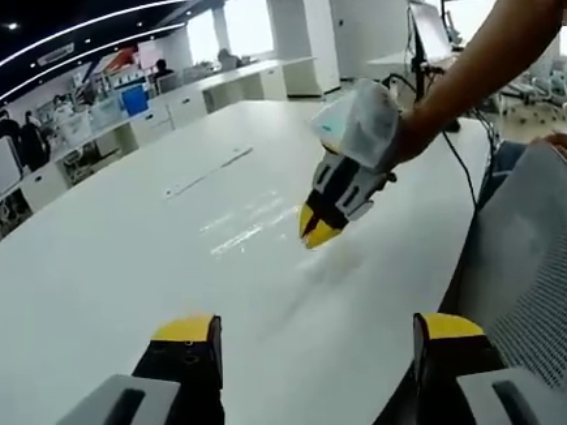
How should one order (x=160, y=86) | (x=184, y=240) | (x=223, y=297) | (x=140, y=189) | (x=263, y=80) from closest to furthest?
(x=223, y=297), (x=184, y=240), (x=140, y=189), (x=263, y=80), (x=160, y=86)

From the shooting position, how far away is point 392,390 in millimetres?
209

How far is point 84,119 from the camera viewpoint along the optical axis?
2028mm

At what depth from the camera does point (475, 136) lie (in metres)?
0.596

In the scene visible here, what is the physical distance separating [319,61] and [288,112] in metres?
3.901

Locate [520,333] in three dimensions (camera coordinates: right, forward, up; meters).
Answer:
(0.191, 0.149, -0.108)

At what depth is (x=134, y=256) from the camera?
466 mm

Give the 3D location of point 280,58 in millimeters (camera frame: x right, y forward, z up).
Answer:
(-108, 4546, 2843)

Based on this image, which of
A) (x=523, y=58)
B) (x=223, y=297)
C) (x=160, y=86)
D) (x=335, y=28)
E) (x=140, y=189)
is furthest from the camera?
(x=335, y=28)

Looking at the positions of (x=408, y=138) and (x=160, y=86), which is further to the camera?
(x=160, y=86)

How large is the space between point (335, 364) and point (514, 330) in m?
0.177

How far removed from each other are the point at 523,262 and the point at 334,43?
16.988 feet

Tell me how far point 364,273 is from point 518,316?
203mm

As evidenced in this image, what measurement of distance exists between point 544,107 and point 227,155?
14.701 ft

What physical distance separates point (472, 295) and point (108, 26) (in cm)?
787.4

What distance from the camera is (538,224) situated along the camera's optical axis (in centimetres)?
19.8

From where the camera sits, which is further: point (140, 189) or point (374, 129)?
point (140, 189)

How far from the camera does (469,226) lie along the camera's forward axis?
0.357 m

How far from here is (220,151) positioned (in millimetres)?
814

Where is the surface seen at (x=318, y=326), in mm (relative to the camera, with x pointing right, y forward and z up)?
(37, 293, -130)

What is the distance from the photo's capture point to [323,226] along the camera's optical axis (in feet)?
1.059

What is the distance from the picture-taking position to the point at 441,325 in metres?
0.086

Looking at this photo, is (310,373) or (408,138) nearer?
(310,373)
